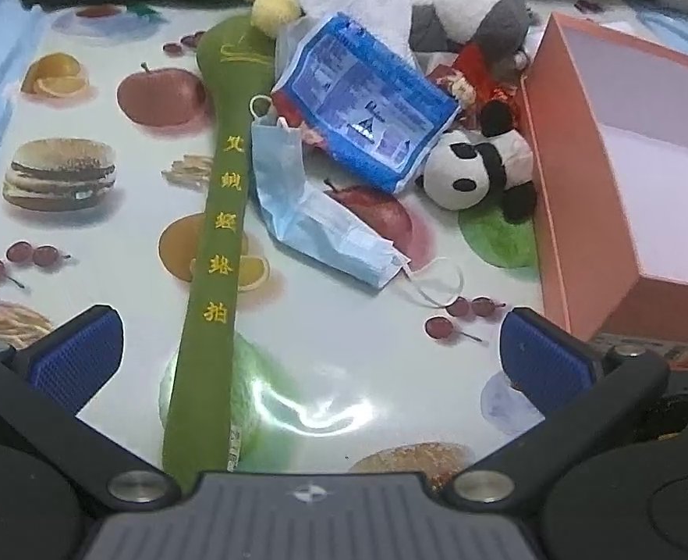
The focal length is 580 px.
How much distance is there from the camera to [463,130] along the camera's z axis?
0.506 m

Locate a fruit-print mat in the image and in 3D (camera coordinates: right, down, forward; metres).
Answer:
(81, 248), at (-0.188, -0.018, 0.391)

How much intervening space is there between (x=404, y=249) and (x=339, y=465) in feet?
0.588

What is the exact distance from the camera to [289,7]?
463 millimetres

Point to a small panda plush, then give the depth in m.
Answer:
(475, 167), 0.449 m

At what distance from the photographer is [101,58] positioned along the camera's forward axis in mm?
514

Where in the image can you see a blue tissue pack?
(364, 100)

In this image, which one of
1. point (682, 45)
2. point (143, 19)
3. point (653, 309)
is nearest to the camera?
point (653, 309)

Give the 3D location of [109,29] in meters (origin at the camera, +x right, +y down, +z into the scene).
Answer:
(-0.249, -0.258, 0.542)

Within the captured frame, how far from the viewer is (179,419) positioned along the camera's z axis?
0.320 meters

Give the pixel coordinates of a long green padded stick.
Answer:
[216,248]

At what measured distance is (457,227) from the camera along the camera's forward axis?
47.7 cm

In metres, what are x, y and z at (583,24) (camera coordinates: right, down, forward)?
(0.247, -0.247, 0.514)

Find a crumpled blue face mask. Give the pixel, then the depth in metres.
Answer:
(322,226), 0.413 metres

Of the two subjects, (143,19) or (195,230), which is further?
(143,19)

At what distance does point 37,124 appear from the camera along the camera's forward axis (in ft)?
1.479

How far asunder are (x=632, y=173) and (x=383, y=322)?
34.7 centimetres

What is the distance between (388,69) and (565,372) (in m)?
0.391

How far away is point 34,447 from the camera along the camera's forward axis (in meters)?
0.067

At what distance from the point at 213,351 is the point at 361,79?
0.825 ft

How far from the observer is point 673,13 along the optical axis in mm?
850

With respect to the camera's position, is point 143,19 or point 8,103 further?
point 143,19
